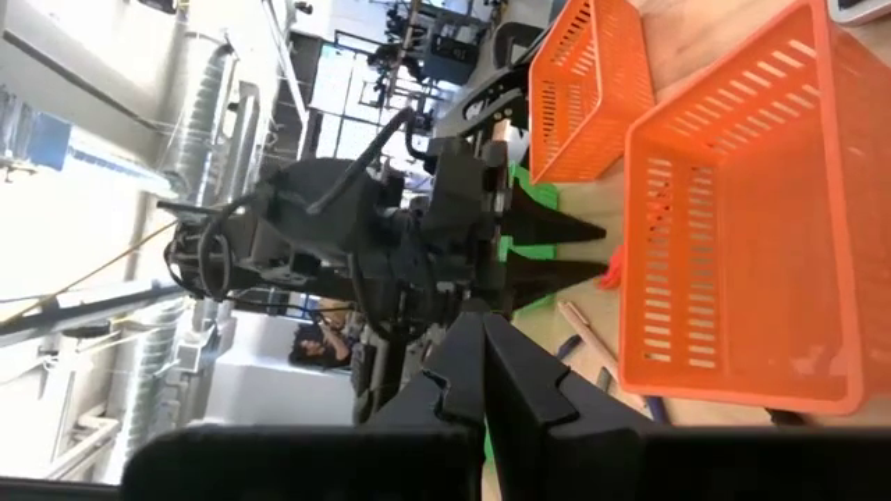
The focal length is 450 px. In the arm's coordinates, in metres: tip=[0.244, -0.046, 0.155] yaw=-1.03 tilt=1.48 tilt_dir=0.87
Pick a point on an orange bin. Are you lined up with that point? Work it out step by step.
Orange bin: at (756, 290)
Spot straight below the gripper: (856, 397)
Offset right in the image ≈ -0.033 m
Offset up in the image ≈ 0.090 m
Image right, in the arm's axes = (cos(yaw), sin(yaw)) = (cos(-1.03), sin(-1.03)) = (0.515, -0.857)
Image up, in the arm's axes = (-sin(yaw), cos(yaw)) = (0.857, 0.515)
Move = offset right × image right + offset up × image up = -0.033 × (0.515, -0.857) + 0.090 × (0.857, 0.515) = (0.060, 0.075) m
New position = tip + move = (0.244, -0.046) + (0.060, 0.075) = (0.304, 0.029) m
Length of the move = √(0.060² + 0.075²) = 0.096 m
Lined up (within 0.02 m)? 0.096 ≥ 0.02, so no
